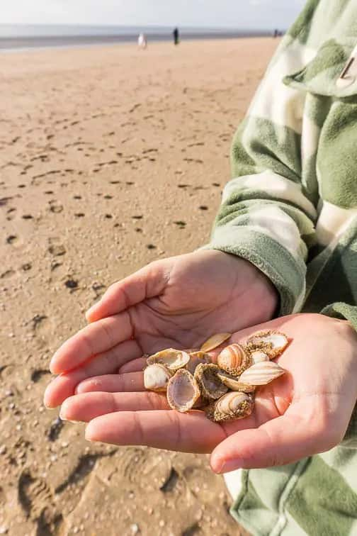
Going straight from the jacket cuff near x=266, y=262 to the small pearly shell near x=261, y=373 covers 3 inches.
Going straight from point x=169, y=334 to point x=319, y=362 covers 5 inches.
Going straight from point x=88, y=339 to point x=323, y=383 covers 6 inches.
The jacket cuff near x=266, y=262 has a depth from the camera of 16 inches.
Between the small pearly shell near x=261, y=373 and point x=169, y=334, the one that comes first in depth is the small pearly shell near x=261, y=373.
